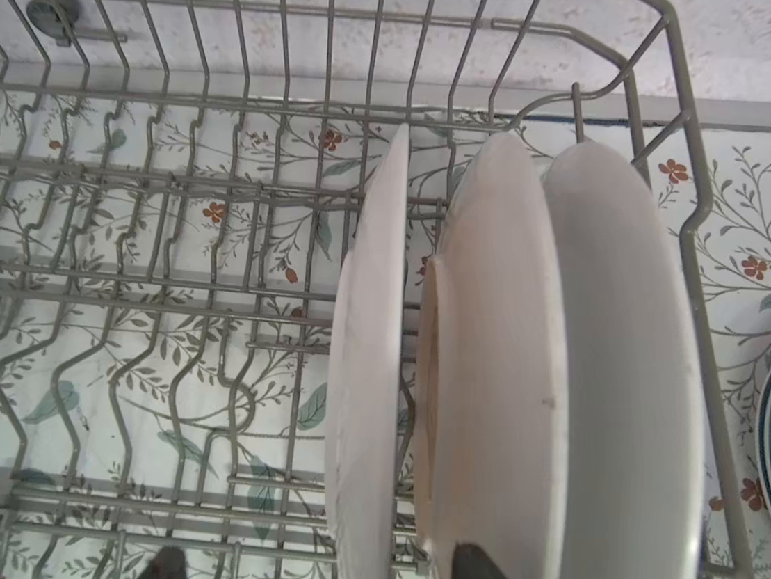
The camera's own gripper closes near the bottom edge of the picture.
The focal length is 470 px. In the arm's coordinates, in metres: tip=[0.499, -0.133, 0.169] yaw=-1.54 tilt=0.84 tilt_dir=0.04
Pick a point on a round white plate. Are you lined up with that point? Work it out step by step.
Round white plate: at (565, 479)
Going straight down, the gripper lands at: (322, 531)
Gap right in the picture ~ 0.047 m
Gap up in the picture ~ 0.016 m
Picture right, in the arm's axes = (cos(yaw), sin(yaw)) = (cos(-1.54), sin(-1.54)) = (0.031, -1.000)
Picture up, in the arm's axes = (-sin(yaw), cos(yaw)) = (1.000, 0.031)
Move = gap right * picture right + gap up * picture up = 0.047 * (0.031, -1.000) + 0.016 * (1.000, 0.031) = (0.017, -0.047) m
Goal = tip + move = (0.499, -0.133) + (0.017, -0.047) = (0.516, -0.180) m
Length of the move = sqrt(0.017**2 + (-0.047)**2) = 0.050 m
Lined up (within 0.02 m)? 0.050 >= 0.02, so no
